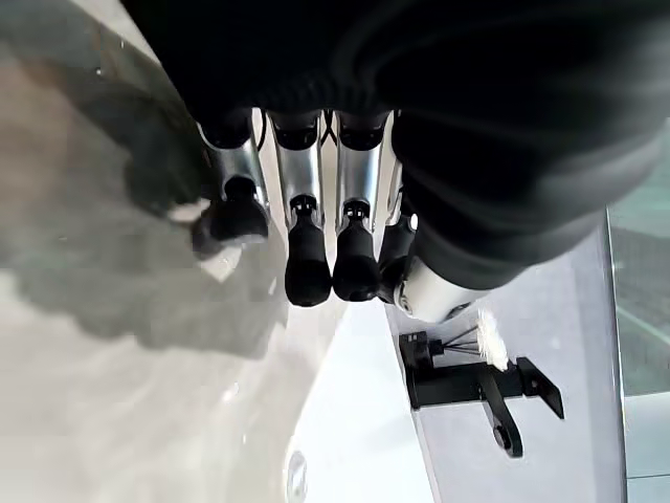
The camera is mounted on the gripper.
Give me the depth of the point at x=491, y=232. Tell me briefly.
The camera is 63 mm from the point at x=491, y=232.
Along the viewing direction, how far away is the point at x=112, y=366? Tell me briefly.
93 mm.
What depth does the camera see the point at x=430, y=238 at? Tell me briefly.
80 mm from the camera.
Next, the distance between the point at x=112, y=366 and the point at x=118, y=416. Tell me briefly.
Roughly 15 mm.
